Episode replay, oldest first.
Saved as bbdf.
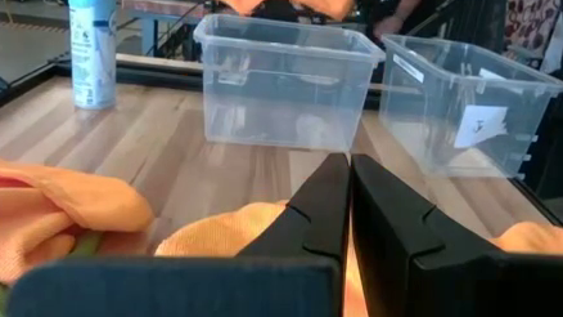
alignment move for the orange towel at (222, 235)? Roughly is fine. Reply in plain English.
8 cm to the left and 15 cm down, then it's aligned.
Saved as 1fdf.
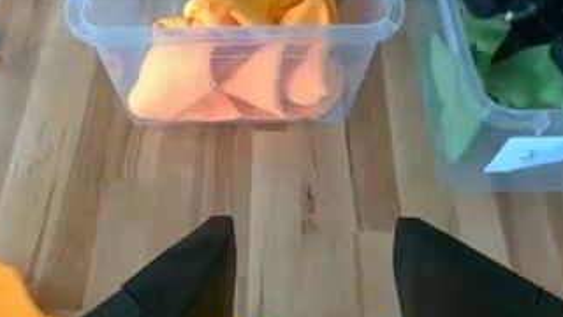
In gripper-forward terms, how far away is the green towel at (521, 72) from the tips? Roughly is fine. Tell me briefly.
About 35 cm, forward only.
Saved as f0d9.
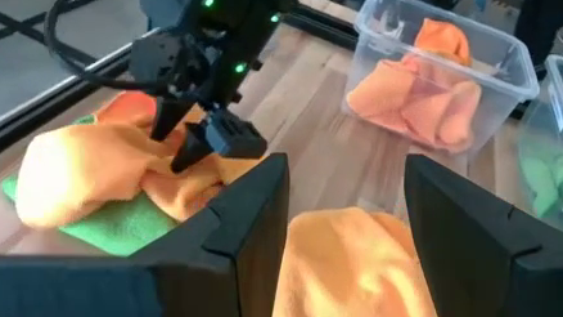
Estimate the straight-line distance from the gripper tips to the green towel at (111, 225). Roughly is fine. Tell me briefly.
Something like 33 cm.
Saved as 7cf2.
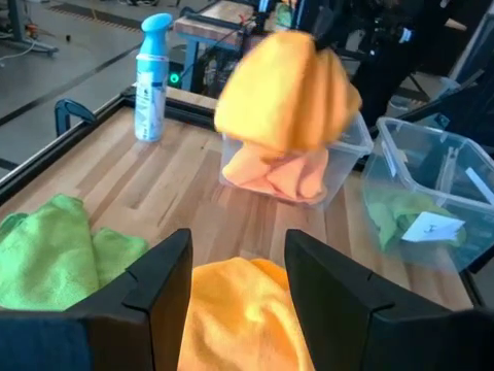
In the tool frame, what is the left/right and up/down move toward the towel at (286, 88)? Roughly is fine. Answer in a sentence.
The move is 8 cm to the right and 3 cm up.
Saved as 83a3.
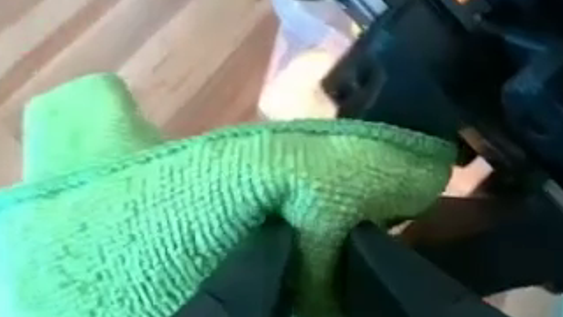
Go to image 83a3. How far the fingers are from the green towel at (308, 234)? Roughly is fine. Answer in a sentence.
It measures 1 cm.
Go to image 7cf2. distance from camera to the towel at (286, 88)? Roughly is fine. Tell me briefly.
42 cm or so.
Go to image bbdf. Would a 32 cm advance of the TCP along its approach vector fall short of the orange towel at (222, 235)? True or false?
false
